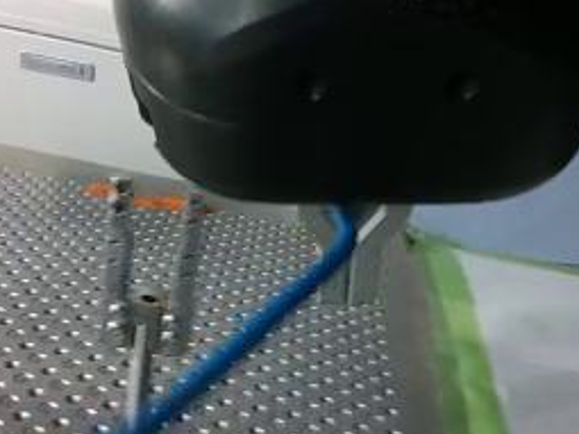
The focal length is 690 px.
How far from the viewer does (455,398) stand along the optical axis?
0.440 meters

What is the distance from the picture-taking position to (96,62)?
1113mm

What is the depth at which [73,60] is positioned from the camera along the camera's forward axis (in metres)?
1.113

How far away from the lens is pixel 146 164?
1.177 metres

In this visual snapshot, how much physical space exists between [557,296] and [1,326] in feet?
1.559

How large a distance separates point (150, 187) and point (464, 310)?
31.8cm

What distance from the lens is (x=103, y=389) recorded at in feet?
1.256

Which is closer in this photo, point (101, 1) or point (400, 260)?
point (400, 260)

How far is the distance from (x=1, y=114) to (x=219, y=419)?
3.055ft

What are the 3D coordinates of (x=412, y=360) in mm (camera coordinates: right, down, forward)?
(85, 99, 473)

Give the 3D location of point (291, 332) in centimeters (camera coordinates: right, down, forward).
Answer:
(0.2, 8.1, 47.6)

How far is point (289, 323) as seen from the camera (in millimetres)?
487

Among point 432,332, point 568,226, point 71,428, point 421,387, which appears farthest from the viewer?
point 568,226

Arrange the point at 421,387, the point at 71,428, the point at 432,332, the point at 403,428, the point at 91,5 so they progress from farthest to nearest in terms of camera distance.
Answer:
the point at 91,5, the point at 432,332, the point at 421,387, the point at 403,428, the point at 71,428

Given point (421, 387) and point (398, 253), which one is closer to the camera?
point (421, 387)

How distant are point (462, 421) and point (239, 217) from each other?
0.305 m

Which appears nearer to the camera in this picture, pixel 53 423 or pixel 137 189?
pixel 53 423

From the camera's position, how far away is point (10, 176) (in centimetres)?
63.6

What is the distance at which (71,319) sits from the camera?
44.0cm

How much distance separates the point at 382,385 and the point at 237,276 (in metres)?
0.156

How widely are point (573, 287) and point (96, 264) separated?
44.5cm

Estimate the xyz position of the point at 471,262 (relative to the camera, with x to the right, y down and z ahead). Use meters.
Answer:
(0.177, 0.044, 0.667)

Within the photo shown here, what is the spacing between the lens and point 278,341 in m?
0.462
